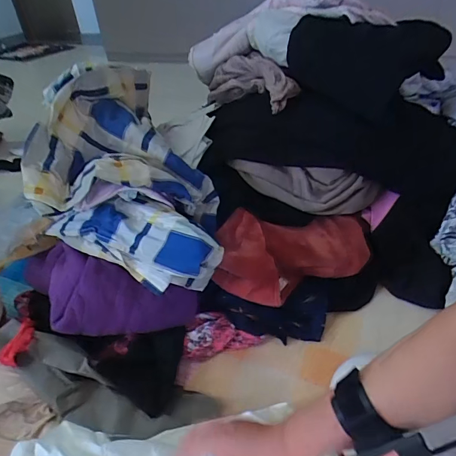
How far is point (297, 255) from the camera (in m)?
0.688
